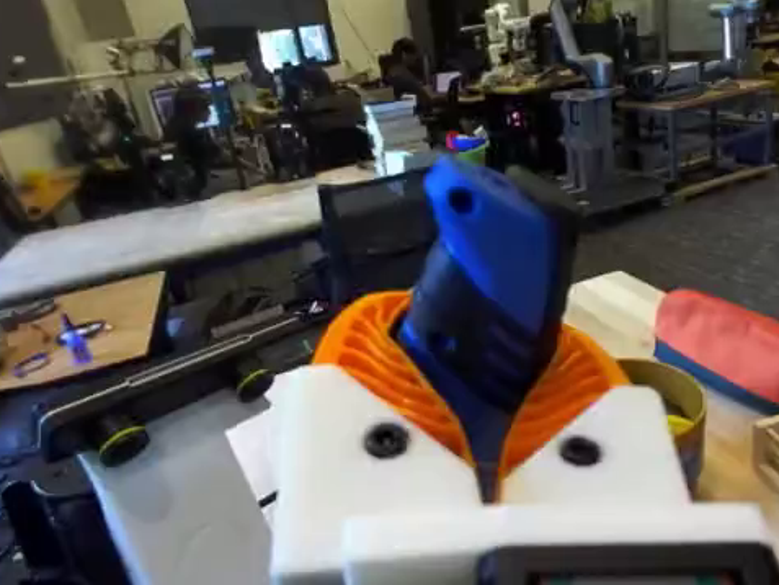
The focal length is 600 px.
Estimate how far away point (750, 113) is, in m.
4.83
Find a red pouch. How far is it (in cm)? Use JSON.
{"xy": [750, 357], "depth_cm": 65.1}
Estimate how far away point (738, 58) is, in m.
4.62
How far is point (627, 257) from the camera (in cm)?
348.5
